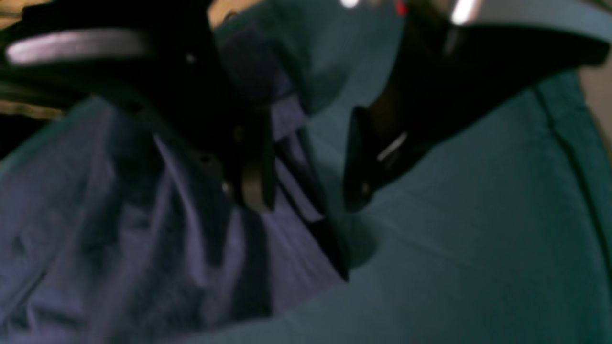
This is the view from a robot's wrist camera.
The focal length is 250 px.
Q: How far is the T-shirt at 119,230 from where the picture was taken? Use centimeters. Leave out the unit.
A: 20.3
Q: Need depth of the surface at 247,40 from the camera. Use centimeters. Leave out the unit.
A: 17.9
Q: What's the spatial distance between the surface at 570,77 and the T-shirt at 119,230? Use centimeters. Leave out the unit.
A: 34.5
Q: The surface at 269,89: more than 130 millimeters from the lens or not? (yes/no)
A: Yes.
